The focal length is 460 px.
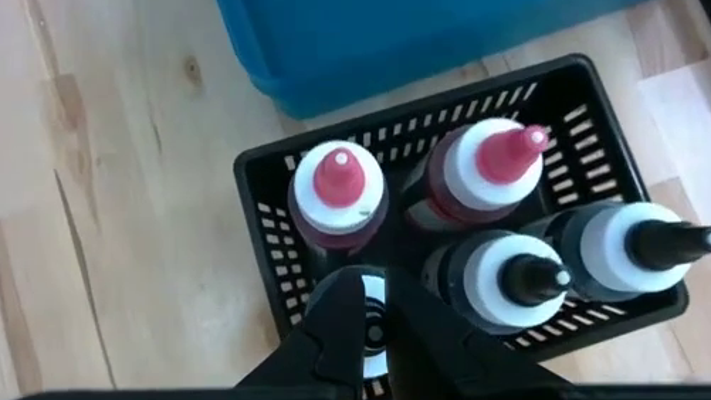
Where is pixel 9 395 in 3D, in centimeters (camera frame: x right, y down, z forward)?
(-17.0, 9.6, 21.4)

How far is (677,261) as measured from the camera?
126mm

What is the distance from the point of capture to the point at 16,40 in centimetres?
24.5

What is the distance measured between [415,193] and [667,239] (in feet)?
0.281

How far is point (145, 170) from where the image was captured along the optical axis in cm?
23.6

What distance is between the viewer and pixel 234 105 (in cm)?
24.4

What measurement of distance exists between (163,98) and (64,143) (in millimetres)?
57

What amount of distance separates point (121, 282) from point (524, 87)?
21.1cm

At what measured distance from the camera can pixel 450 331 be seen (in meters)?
0.074

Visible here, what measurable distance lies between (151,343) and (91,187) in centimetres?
8.6

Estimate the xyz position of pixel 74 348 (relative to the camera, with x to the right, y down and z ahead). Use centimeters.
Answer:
(-13.9, 7.3, 21.9)

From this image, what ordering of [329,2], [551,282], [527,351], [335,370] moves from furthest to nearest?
1. [329,2]
2. [527,351]
3. [551,282]
4. [335,370]

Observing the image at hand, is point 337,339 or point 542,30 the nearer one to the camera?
point 337,339

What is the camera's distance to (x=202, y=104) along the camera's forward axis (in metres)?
0.244

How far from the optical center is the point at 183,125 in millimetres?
241

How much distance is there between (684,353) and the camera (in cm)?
23.1

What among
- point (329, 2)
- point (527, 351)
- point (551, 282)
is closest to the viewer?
point (551, 282)

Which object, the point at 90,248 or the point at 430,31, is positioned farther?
the point at 90,248

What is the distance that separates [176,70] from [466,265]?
0.614ft

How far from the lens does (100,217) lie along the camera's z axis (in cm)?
23.1

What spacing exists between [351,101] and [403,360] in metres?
0.176

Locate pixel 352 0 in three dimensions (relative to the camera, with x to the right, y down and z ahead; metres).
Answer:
(-0.002, -0.109, 0.257)
